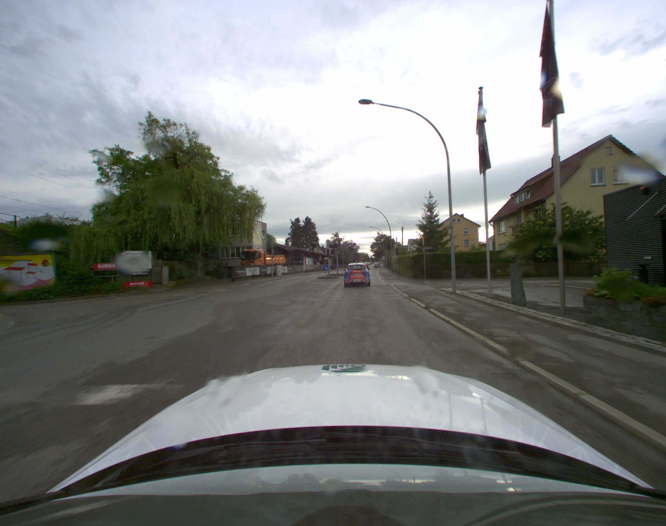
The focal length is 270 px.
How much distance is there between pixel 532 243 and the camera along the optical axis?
70.1 ft

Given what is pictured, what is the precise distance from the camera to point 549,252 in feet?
64.2

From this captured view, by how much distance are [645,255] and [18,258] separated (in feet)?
121

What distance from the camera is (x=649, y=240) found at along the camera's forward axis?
1078 cm

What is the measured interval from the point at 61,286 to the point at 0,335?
17687 mm

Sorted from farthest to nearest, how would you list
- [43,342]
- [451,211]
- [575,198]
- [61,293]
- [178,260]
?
[178,260] → [575,198] → [61,293] → [451,211] → [43,342]

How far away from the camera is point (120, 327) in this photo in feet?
22.8

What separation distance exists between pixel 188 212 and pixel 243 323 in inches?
730

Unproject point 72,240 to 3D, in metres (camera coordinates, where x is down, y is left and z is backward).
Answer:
(-1.58, 19.11, -20.28)

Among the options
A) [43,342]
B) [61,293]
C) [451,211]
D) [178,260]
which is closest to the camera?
[43,342]

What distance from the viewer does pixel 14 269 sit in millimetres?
19885

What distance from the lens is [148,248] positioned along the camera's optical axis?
23.0 m

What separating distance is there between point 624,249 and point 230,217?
27.4m

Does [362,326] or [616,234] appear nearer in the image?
[362,326]

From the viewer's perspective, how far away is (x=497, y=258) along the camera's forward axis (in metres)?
20.1

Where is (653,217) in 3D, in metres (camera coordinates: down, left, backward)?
(-1.82, -13.11, -10.60)

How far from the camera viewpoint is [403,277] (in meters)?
22.6

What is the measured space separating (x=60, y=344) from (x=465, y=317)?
29.1 feet

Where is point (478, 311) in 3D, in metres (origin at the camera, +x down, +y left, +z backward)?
(1.33, -4.04, -7.35)

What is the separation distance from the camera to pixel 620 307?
505cm

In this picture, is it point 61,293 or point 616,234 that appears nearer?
point 616,234

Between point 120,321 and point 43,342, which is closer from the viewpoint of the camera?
point 43,342

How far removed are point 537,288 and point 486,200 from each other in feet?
15.5
